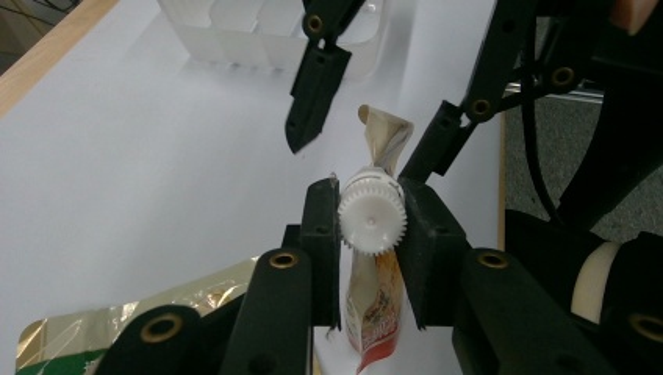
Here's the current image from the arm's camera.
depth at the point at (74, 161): 31.9 cm
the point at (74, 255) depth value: 27.0 cm
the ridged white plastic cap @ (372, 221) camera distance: 9.3 cm
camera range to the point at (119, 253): 26.8 cm
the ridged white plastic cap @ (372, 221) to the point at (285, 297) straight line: 3.8 cm
